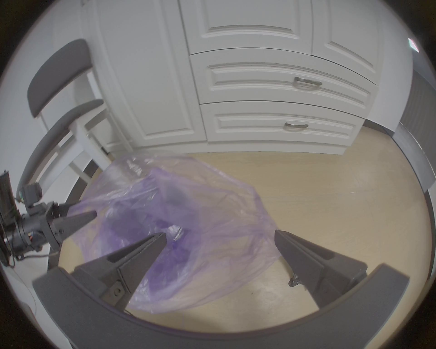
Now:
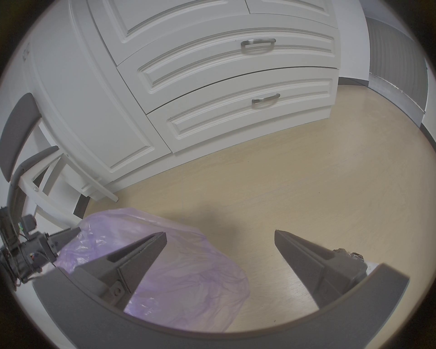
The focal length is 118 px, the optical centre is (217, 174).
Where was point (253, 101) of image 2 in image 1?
[285, 123]
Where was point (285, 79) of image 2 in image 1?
[317, 115]
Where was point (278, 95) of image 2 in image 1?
[307, 125]
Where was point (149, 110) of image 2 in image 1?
[203, 102]
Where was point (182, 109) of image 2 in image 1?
[230, 111]
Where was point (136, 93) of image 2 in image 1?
[198, 84]
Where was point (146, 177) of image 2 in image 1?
[174, 153]
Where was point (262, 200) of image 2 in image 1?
[268, 201]
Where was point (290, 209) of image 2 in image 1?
[285, 214]
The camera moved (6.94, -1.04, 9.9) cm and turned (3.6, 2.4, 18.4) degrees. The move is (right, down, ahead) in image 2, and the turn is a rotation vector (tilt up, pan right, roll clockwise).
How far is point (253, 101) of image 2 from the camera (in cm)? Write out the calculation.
Match in image 1: (285, 123)
Lens distortion: too large to triangulate
Depth ~ 35.1 cm
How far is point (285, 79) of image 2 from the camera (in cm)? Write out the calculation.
Match in image 1: (317, 115)
Lens distortion: too large to triangulate
Depth ~ 29.9 cm
